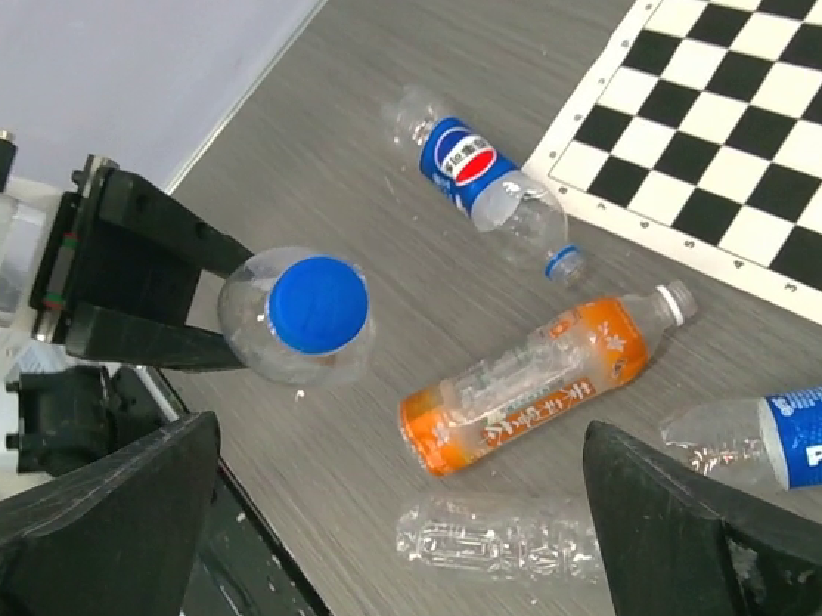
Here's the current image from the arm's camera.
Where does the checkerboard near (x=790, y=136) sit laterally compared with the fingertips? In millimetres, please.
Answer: right by 277 mm
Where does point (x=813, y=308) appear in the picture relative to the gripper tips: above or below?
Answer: above
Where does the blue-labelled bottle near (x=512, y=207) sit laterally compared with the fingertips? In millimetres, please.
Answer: right by 79 mm
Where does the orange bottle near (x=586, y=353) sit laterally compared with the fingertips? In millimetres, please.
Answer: right by 118 mm
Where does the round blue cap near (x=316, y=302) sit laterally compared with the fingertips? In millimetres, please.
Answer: left by 26 mm
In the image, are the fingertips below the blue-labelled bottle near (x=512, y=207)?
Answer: yes
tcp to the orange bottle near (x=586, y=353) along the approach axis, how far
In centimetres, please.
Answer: ~18.4 cm
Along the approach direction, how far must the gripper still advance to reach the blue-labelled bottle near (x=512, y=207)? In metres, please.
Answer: ~0.307 m
